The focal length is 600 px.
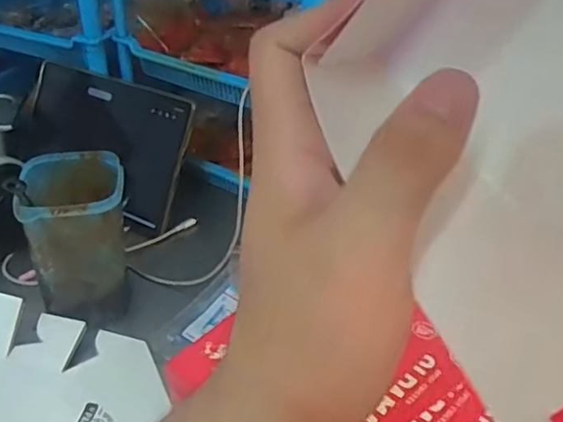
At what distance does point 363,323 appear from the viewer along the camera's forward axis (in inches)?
6.82

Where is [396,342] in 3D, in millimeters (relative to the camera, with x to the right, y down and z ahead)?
(33, 38, 188)

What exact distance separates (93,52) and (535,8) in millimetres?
627

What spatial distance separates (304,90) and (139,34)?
0.595 m

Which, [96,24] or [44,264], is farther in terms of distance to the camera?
[96,24]

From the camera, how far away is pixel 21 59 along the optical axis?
934mm

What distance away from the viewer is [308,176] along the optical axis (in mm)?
190

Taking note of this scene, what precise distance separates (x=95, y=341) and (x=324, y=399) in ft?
1.416

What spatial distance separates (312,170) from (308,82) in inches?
1.29

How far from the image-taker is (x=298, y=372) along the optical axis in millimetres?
187

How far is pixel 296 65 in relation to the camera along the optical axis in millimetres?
203

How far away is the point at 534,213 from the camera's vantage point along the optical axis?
0.736ft

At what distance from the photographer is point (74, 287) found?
1.882 feet

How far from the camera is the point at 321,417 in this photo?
0.190m

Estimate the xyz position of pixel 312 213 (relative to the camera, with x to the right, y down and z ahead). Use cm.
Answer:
(0.9, 0.1, 18.4)

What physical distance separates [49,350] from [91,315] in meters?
0.053

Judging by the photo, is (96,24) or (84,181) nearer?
(84,181)

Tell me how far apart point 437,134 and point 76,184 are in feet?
1.611

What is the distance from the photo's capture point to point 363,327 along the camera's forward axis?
174 millimetres

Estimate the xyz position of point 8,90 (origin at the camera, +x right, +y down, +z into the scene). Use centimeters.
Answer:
(-45.4, -19.9, 94.0)
